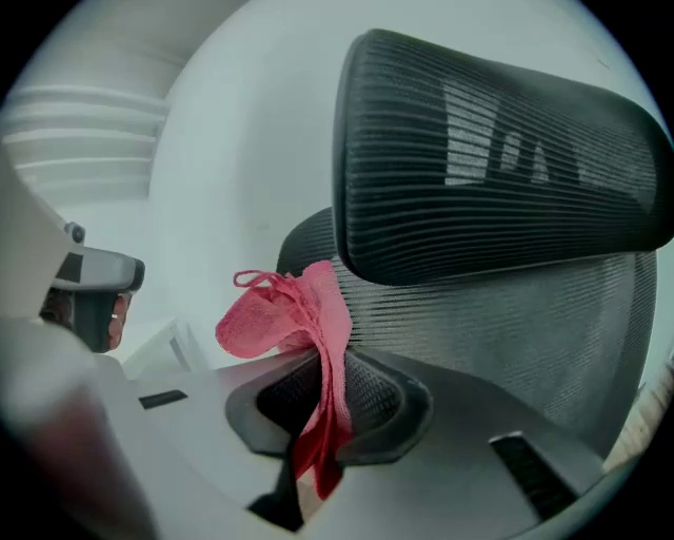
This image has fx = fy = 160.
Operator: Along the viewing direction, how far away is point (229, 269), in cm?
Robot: 34.8cm.
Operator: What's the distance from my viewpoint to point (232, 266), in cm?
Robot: 34.1cm.
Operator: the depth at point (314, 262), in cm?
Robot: 14.6cm.
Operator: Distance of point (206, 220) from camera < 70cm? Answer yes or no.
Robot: Yes.
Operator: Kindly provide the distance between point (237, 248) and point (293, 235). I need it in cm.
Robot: 25.3cm.
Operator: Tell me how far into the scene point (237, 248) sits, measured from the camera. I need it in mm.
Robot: 324mm.
